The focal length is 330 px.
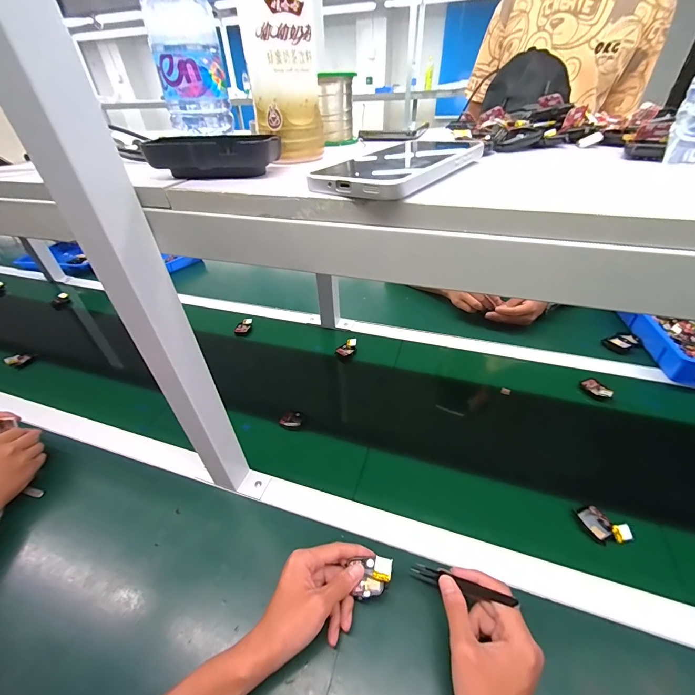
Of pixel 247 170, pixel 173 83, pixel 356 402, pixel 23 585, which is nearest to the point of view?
pixel 247 170

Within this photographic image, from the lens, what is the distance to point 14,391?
2.663 ft

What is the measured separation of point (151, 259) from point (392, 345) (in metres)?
0.55

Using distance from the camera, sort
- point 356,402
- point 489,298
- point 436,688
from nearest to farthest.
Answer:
1. point 436,688
2. point 489,298
3. point 356,402

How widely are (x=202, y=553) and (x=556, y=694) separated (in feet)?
1.37

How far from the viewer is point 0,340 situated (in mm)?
1058

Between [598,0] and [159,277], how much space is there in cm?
122.4

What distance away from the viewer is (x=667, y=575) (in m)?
0.39

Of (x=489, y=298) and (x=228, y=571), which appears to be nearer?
(x=228, y=571)

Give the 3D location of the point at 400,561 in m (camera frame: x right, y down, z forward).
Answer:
(0.067, 0.269, 0.412)

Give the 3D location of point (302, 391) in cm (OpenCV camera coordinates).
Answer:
(-12.1, 11.8, 87.7)

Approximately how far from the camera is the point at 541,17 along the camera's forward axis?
860 mm

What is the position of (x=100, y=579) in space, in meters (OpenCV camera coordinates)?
(-0.312, 0.293, 0.413)

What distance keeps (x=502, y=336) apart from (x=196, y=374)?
2.330 feet

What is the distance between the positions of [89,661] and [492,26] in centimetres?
158.1

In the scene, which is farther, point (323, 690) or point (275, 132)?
point (323, 690)

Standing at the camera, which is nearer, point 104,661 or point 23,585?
point 104,661

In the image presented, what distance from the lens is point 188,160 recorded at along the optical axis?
0.27 meters

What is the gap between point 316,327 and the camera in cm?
82.9

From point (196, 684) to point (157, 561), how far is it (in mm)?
170

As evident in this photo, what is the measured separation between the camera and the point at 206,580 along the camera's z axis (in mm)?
405

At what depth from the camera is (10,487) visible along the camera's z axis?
1.544ft

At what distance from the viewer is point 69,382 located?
2.812 feet
